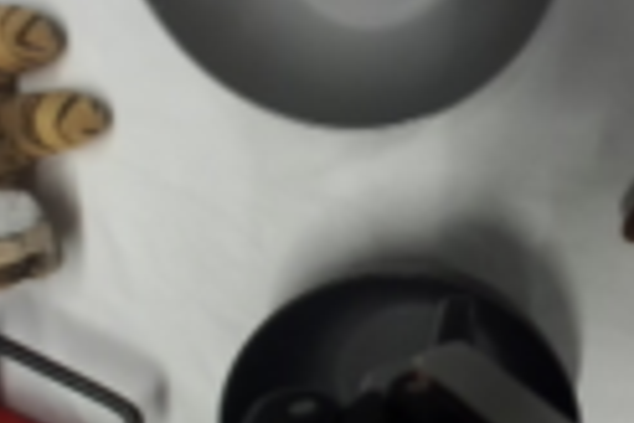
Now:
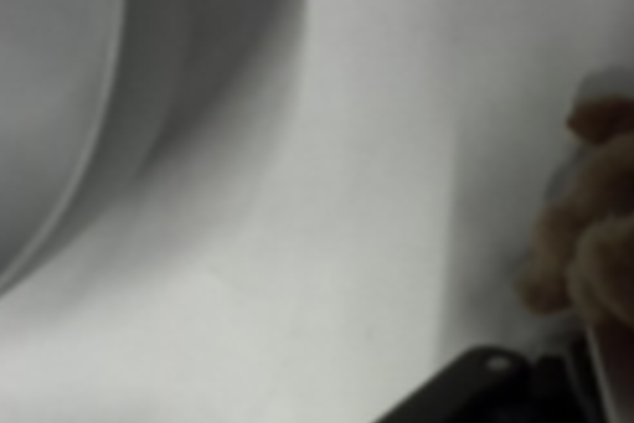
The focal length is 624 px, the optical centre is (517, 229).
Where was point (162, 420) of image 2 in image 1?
[462, 191]
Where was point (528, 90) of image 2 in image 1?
out of view
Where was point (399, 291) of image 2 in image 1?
[598, 113]
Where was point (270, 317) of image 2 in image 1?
[528, 130]
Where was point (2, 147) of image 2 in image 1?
[399, 35]
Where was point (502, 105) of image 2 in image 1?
out of view
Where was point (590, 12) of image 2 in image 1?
out of view
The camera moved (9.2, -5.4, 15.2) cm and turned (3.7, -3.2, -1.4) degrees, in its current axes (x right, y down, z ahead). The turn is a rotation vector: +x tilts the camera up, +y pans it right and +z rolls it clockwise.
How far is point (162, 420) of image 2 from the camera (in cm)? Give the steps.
Same point in image 1: (462, 191)
Lens distortion: small
With the camera's turn undone = (462, 191) rotated by (-3.7, 3.2, 1.4) degrees = (498, 231)
Shift in x = 498 - 162 = 336 px
Pixels from centre = 498 - 517 = -19 px
Depth = (focal length * move right - pixels from centre * move ahead) / shift = (624 * 9.2 - (-19) * 15.2) / 336 = (5740.8 - (-288.8)) / 336 = 6029.6 / 336 = 17.9 cm
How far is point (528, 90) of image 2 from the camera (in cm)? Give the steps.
Same point in image 1: out of view, so can't triangulate
Estimated depth: about 15.4 cm
